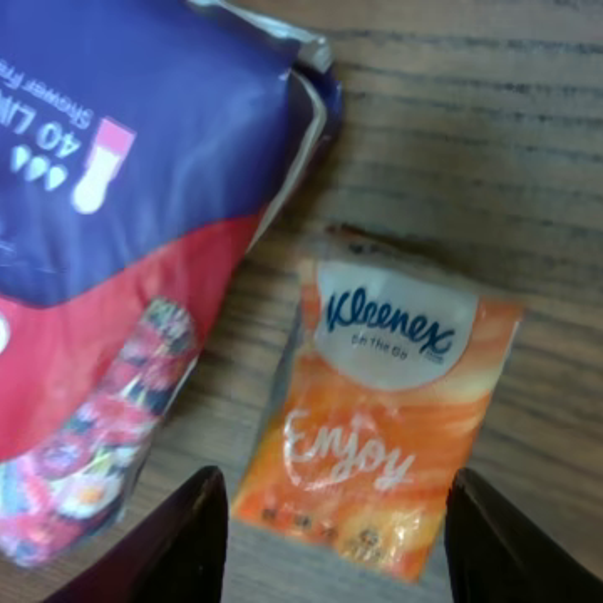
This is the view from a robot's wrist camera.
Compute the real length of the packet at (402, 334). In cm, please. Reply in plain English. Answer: I'd put the packet at (402, 334) at 7.3cm.
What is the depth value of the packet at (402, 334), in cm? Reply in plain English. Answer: Looks like 11.6cm.
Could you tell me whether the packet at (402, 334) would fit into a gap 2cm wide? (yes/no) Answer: no
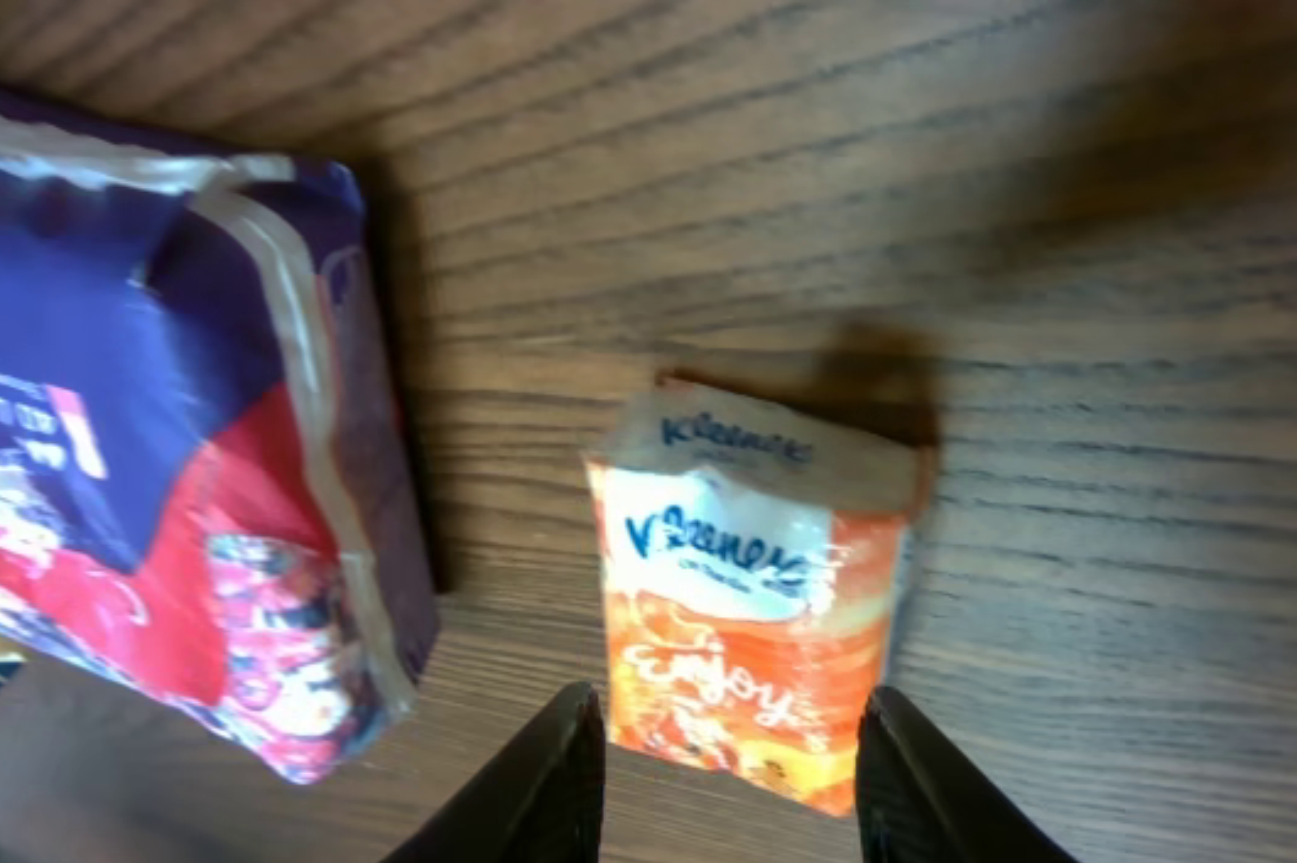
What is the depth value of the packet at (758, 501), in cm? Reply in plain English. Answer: Looks like 11.7cm.
